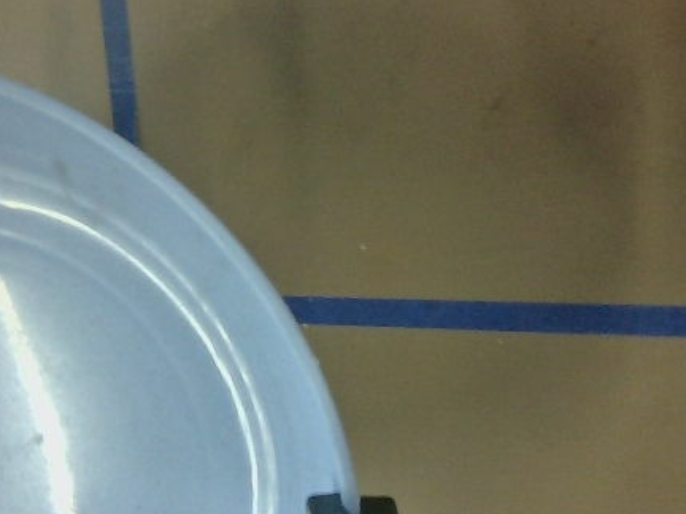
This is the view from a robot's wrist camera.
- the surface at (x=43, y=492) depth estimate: 18.8cm
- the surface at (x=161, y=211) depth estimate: 16.2cm
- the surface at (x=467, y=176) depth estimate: 23.5cm
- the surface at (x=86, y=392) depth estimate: 18.2cm
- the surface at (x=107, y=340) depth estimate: 17.9cm
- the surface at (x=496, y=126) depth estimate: 23.1cm
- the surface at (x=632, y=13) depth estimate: 21.7cm
